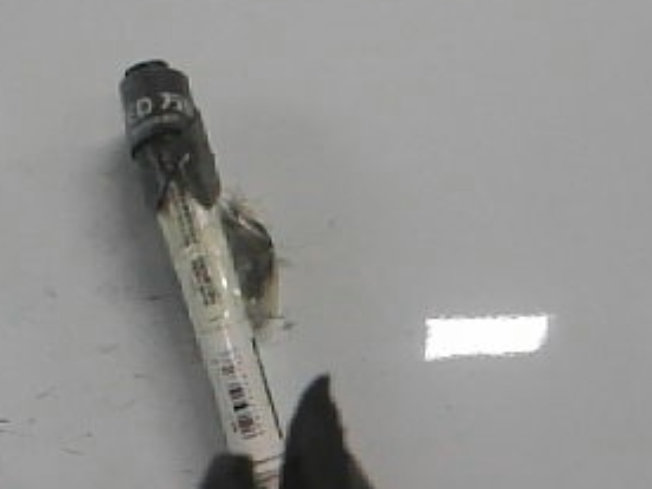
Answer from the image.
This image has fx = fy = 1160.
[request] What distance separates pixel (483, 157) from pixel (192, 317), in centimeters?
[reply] approx. 9.6 cm
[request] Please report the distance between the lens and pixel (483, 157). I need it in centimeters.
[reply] approx. 33.3 cm
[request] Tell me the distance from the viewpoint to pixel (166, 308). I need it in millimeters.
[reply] approx. 328 mm
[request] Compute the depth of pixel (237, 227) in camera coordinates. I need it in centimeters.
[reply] approx. 31.8 cm
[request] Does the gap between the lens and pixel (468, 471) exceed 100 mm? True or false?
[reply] true
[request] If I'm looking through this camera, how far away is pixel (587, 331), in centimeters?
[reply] approx. 32.6 cm
